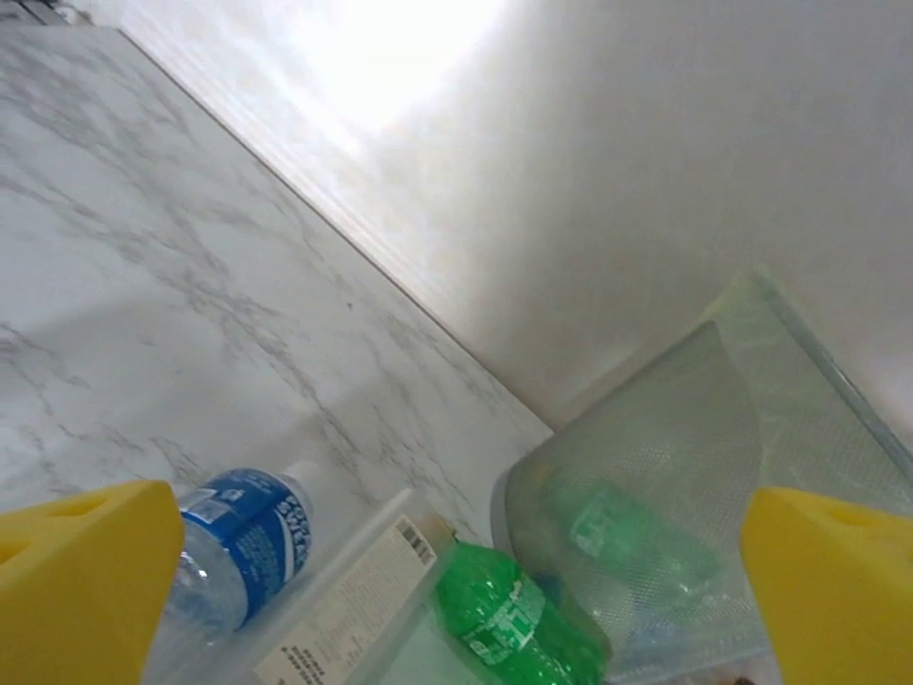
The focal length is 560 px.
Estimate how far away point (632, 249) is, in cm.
55.9
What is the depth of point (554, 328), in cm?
62.1
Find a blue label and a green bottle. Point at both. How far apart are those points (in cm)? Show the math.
Blue label: at (248, 510), depth ≈ 25.0 cm
Green bottle: at (492, 605), depth ≈ 35.0 cm
Difference across the image ≈ 14.8 cm
Depth difference = 35.0 - 25.0 = 10.0 cm
Distance = √(difference across the image² + depth difference²) = √(14.8² + 10.0²) = 17.9 cm
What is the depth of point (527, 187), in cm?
54.4
